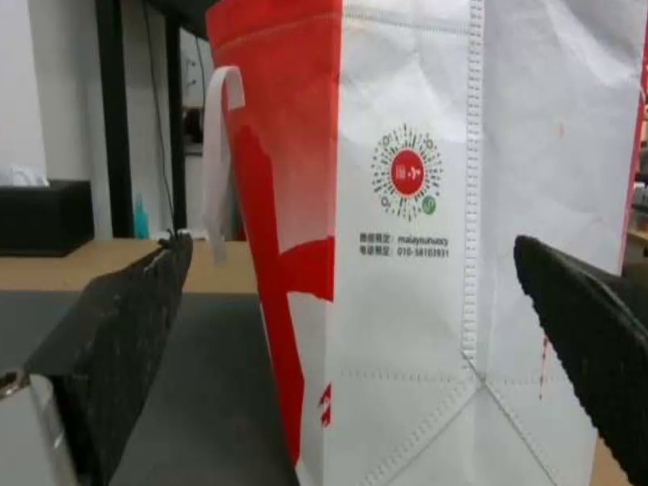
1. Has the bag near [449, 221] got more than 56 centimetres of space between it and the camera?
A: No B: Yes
A
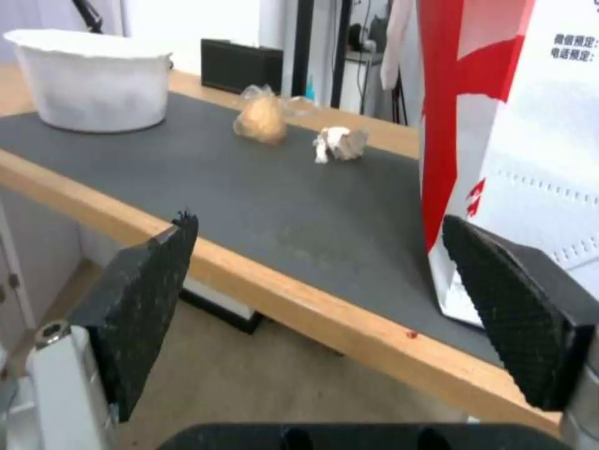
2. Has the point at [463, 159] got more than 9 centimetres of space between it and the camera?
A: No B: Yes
B
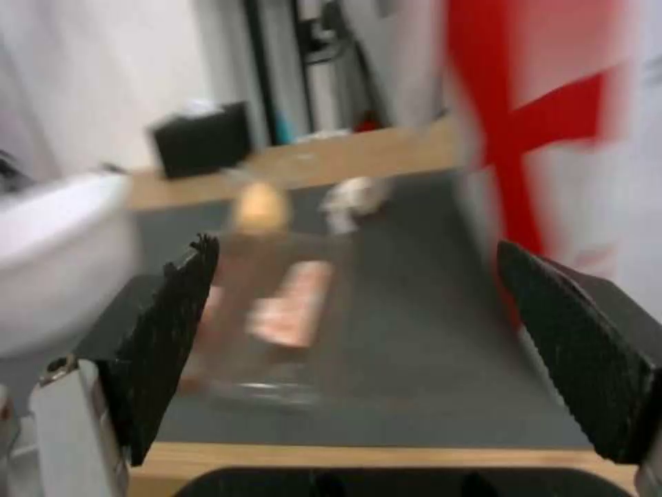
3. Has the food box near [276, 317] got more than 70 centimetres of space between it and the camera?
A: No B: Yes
A
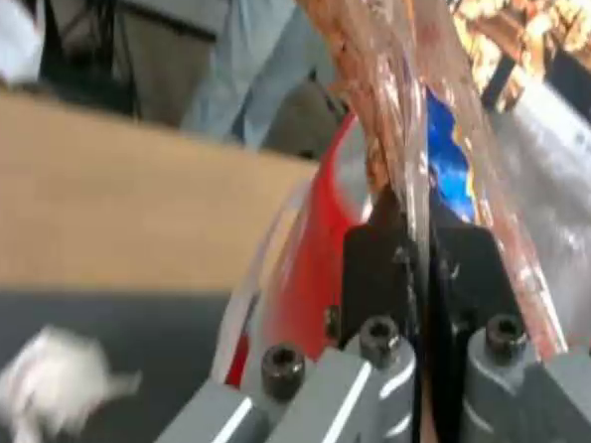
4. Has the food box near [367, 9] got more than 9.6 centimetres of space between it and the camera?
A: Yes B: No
A
